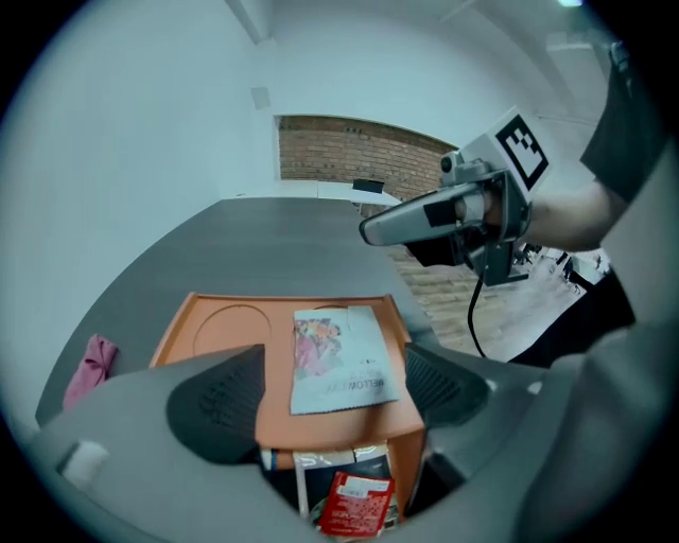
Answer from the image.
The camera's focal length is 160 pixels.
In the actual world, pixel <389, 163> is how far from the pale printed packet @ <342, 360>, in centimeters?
183.3 centimeters
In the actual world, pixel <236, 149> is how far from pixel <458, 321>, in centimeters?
211.7 centimeters
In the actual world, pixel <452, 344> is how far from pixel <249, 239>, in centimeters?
139.5 centimeters
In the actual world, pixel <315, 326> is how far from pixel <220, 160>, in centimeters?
105.0 centimeters
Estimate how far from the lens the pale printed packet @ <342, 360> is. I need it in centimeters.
11.9 centimeters
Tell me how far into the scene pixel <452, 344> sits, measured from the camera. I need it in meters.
0.970 meters
